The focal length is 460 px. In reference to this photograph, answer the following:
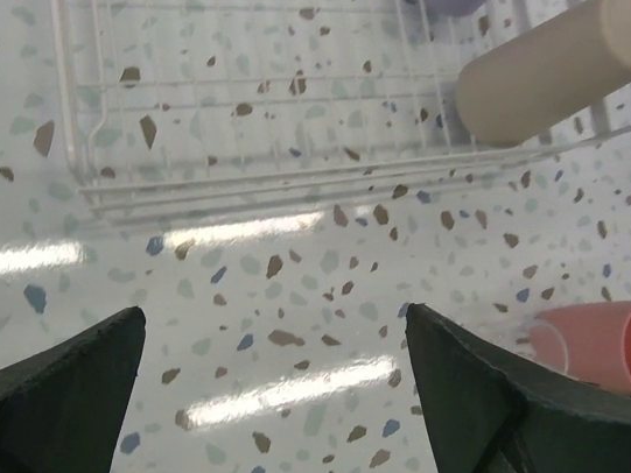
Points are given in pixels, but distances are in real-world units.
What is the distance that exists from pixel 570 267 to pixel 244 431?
374mm

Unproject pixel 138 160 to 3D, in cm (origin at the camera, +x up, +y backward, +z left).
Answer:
(5.9, -34.9, 13.8)

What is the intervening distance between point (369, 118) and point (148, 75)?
196 millimetres

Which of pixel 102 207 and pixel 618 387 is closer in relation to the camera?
pixel 102 207

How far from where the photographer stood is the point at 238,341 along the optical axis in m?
0.36

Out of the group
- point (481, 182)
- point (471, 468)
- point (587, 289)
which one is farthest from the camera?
point (587, 289)

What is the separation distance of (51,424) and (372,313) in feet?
1.09

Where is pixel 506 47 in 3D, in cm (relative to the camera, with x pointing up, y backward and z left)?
(15.0, -36.1, -15.1)

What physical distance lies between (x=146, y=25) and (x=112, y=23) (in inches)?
1.01

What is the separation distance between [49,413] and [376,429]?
34.7cm

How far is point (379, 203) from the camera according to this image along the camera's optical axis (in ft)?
1.37

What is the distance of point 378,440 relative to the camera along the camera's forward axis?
0.39 metres

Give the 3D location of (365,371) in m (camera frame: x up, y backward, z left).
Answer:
(-0.116, -0.394, -0.043)

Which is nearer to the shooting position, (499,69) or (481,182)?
(499,69)

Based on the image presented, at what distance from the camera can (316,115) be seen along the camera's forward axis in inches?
15.98

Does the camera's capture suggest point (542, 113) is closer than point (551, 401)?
No

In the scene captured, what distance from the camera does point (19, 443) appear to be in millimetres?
77

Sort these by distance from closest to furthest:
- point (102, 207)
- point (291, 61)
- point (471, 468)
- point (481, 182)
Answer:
point (471, 468) < point (102, 207) < point (291, 61) < point (481, 182)

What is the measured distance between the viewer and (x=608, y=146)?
1.735 ft

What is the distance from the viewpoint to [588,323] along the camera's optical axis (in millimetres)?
392

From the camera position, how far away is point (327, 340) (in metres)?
0.39

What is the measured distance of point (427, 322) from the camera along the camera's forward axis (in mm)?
126

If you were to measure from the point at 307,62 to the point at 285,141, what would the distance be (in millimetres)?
79
